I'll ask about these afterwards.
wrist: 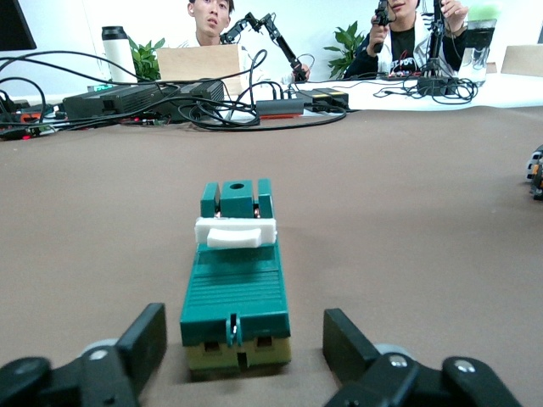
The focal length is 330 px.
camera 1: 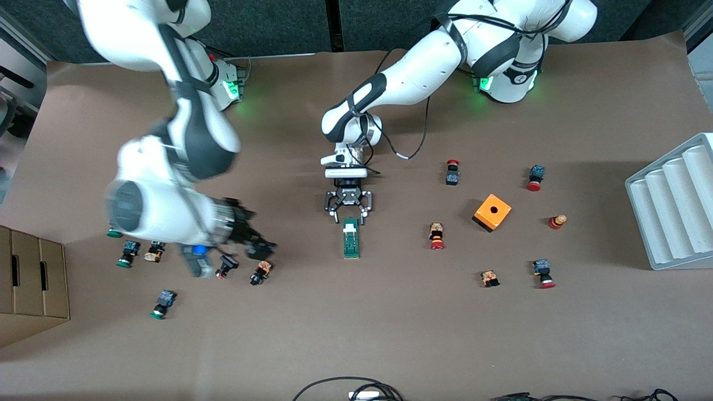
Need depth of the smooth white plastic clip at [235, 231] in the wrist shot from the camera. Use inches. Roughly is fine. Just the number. 6
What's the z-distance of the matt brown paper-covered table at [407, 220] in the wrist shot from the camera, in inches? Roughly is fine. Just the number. 10
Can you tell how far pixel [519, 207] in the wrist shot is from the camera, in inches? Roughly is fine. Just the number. 10
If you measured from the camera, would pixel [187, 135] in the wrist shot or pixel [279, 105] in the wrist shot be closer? pixel [187, 135] in the wrist shot
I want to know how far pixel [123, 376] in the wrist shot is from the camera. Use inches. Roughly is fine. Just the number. 4
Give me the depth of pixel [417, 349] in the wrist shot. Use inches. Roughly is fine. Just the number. 6
